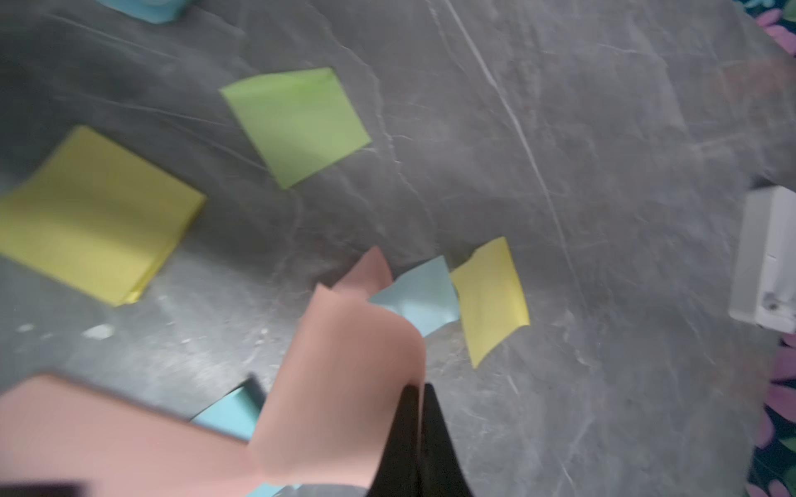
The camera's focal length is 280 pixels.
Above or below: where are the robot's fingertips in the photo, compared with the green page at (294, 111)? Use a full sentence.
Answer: In the photo, the robot's fingertips are below the green page at (294, 111).
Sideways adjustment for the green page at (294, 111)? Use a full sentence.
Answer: To line the gripper up with the green page at (294, 111), it needs to move 88 mm left.
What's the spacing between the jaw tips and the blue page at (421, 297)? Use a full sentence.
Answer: The separation between the fingertips and the blue page at (421, 297) measures 131 mm.
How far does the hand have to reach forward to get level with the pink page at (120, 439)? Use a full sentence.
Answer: The fingertips would come level with the pink page at (120, 439) after a forward move of 41 mm.
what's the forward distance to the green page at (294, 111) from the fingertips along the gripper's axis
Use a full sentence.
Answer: The approach depth from the fingertips to the green page at (294, 111) is about 161 mm.
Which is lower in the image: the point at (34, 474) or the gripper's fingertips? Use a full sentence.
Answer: In the image, the point at (34, 474) appears lower than the gripper's fingertips.
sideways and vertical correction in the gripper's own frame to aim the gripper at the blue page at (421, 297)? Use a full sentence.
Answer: It's 7 mm right and 50 mm down in the gripper's frame.
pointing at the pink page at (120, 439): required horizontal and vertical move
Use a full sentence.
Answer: Before approaching the pink page at (120, 439), the arm must first move 183 mm left and 93 mm down.
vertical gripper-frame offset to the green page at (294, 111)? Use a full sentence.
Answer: In the end effector frame, the vertical misalignment between the approach axis and the green page at (294, 111) is 77 mm up.
